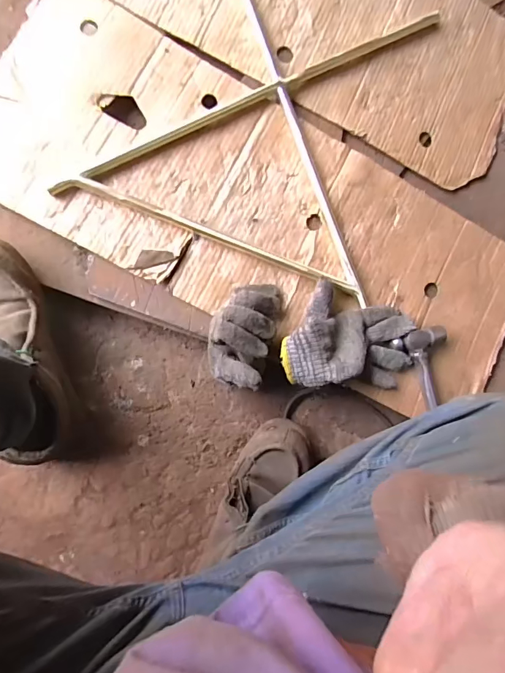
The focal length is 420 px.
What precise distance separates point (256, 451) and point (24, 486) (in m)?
0.317

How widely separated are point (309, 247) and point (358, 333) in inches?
5.57

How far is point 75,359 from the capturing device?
58.5cm

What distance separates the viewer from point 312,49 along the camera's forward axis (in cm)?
60.5

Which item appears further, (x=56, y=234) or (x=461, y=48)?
(x=461, y=48)

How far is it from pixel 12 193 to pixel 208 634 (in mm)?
550

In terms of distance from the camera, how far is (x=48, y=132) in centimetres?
55.2

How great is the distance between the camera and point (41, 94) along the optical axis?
0.549m

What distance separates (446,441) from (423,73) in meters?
0.557

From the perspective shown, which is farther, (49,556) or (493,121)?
(493,121)

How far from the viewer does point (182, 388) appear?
61.1 centimetres

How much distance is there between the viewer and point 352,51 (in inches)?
24.05

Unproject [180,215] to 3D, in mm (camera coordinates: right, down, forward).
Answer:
(-99, -166, 579)

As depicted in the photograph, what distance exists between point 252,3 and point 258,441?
60.4 centimetres

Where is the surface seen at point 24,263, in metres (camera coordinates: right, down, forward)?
(-0.282, -0.090, 0.523)

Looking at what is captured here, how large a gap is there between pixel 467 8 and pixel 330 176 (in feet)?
1.094

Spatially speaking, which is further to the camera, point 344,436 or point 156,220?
point 344,436

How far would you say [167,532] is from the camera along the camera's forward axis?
600mm

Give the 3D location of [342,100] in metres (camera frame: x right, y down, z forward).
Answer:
(0.132, -0.345, 0.616)

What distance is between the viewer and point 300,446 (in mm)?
585

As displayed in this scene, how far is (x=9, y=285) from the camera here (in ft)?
1.636
